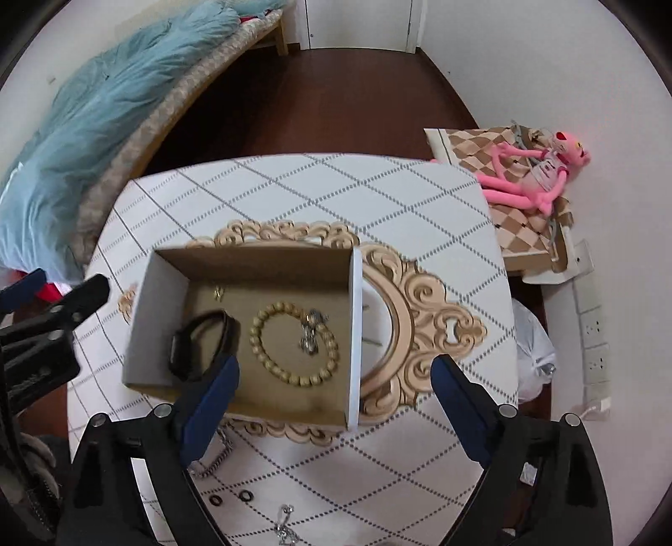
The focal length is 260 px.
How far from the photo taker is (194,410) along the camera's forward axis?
0.069m

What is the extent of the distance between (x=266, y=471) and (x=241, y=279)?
0.177 meters

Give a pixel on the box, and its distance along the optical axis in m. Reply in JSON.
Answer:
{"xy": [252, 261], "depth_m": 0.195}

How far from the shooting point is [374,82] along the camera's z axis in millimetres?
1143

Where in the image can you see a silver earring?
(282,526)

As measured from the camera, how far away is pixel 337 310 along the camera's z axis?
0.743ft

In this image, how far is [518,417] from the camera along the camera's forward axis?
6.1 centimetres

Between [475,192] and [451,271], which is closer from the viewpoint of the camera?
[451,271]

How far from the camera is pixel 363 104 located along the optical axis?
1.038m

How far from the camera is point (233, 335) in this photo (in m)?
0.220

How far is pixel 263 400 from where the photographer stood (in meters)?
0.200

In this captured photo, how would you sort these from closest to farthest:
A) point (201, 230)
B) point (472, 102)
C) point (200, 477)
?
point (200, 477) → point (201, 230) → point (472, 102)

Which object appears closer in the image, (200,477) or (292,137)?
(200,477)

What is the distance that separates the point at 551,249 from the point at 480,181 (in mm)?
260

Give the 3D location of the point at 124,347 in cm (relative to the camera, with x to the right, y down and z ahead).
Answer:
(-24.2, 7.2, 21.7)

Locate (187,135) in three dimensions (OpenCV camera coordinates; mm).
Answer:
(-753, -763, 1004)

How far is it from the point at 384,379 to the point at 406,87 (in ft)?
5.170

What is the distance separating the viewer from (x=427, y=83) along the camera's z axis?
1.164 m

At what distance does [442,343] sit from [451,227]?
0.127 metres
